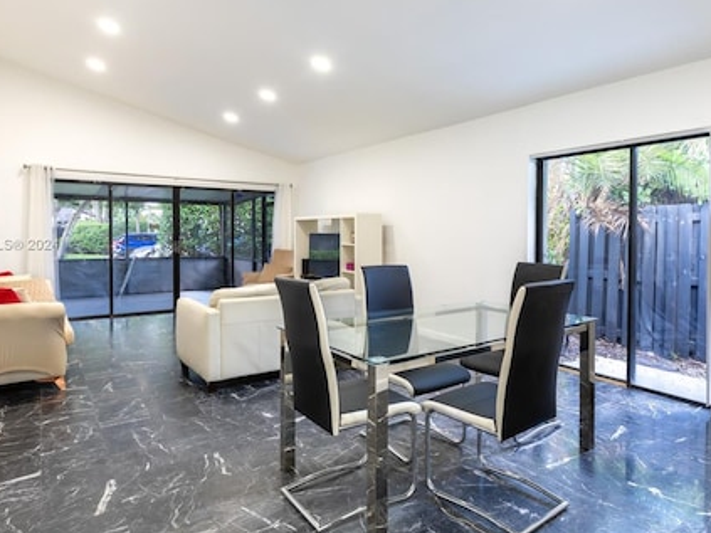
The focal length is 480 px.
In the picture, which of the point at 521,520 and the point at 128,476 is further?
the point at 128,476

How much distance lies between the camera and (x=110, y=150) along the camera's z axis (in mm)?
6682

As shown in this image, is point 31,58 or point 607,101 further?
point 31,58

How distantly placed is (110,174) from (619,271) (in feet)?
20.7

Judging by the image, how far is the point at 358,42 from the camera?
372cm

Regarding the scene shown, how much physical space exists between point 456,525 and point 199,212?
6543mm

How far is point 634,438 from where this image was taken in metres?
2.87

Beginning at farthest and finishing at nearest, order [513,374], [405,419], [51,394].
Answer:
[51,394]
[405,419]
[513,374]

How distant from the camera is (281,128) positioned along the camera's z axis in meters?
6.37

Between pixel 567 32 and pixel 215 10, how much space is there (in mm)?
2557

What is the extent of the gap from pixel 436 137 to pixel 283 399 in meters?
3.70

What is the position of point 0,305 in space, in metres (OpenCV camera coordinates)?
(-2.49, 0.26, 3.58)

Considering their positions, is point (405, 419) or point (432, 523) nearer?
point (432, 523)

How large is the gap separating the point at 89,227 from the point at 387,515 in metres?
6.51

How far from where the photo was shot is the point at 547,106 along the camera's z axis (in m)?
4.07

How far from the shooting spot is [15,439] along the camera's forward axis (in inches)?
118

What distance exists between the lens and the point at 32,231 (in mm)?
6195

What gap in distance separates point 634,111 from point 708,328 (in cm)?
163

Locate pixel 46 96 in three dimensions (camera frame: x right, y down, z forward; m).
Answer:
(-3.90, -2.16, 6.27)

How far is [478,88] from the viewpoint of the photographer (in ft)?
13.3

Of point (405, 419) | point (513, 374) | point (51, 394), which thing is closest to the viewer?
point (513, 374)

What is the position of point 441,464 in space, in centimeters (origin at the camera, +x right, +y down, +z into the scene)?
(46, 105, 261)

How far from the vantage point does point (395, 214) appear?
5903mm
